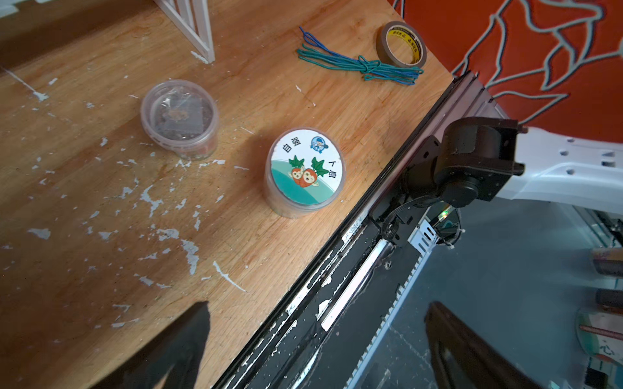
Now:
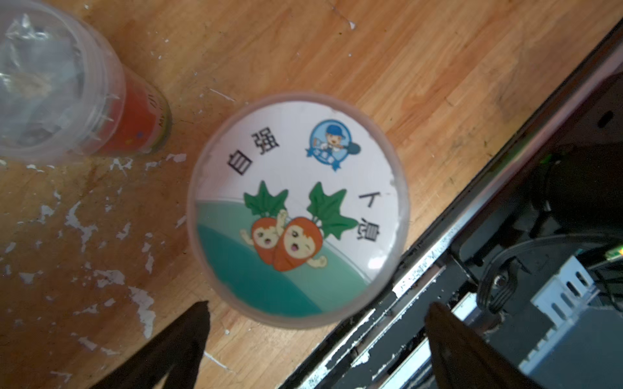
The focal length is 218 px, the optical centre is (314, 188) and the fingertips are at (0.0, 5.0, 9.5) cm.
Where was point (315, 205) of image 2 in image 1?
[314, 164]
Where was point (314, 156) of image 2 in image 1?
[313, 148]
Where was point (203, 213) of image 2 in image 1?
[274, 165]
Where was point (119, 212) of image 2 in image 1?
[179, 192]
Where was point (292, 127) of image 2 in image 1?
[305, 138]
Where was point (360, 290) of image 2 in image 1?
[330, 195]
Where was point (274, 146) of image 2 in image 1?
[299, 143]
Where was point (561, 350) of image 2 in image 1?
[425, 268]
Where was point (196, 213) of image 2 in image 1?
[271, 164]
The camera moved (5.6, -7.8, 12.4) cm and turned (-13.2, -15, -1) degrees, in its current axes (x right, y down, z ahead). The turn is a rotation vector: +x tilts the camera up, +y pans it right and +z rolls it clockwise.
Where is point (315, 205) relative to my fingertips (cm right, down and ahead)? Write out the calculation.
In image 1: (314, 164)
Lens distortion: small
Without the rotation = (314, 164) rotated by (13.2, 15, 1) degrees = (375, 109)
Shift in y = 109 - 205 = -96 px
Pixels from centre = 109 - 188 = -79 px
Depth = (focal length * move down - pixels from centre * move ahead) / shift = (218 * (-7.8) - (-79) * 12.4) / (-96) = (-1700.4 - (-979.6)) / (-96) = -720.8 / (-96) = 7.5 cm
Right of the camera = (x - centre x) * depth / focal length = (315 - 314) * 7.5 / 218 = 0.0 cm
Down from the camera = (y - centre y) * depth / focal length = (205 - 188) * 7.5 / 218 = 0.6 cm
Offset = (right, down, depth) - fingertips = (0.0, 0.6, 7.5) - (0.0, 5.0, 9.5) = (0.0, -4.4, -2.0) cm
Between the fingers? no
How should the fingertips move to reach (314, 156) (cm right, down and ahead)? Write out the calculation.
In image 1: (313, 148)
Lens distortion: small, but non-square pixels can throw off triangulation
Depth by eye ≈ 7.9 cm
Right of the camera = (x - centre x) * depth / focal length = (314 - 314) * 7.9 / 218 = 0.0 cm
Down from the camera = (y - centre y) * depth / focal length = (156 - 188) * 7.9 / 218 = -1.2 cm
Offset = (right, down, depth) - fingertips = (0.0, -1.2, 7.9) - (0.0, 5.0, 9.5) = (0.0, -6.2, -1.6) cm
Between the fingers? no
